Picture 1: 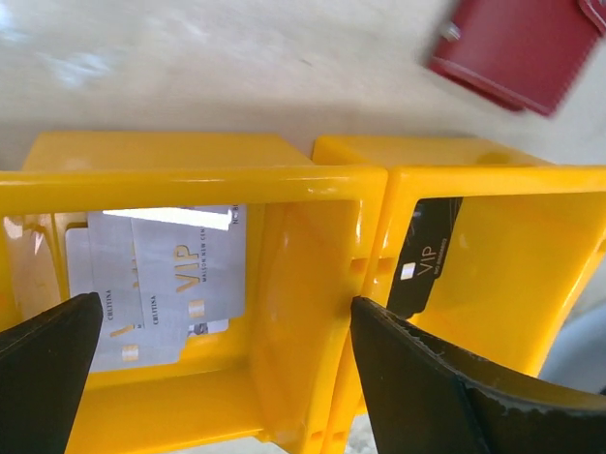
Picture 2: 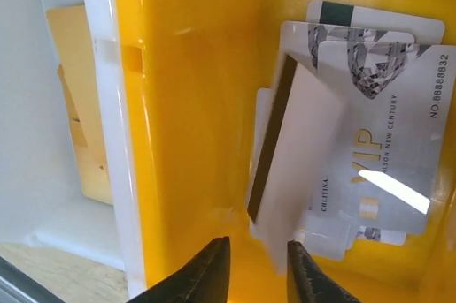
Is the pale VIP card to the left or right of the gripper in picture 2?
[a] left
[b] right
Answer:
[b]
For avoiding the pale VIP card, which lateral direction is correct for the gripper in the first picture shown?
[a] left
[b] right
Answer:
[b]
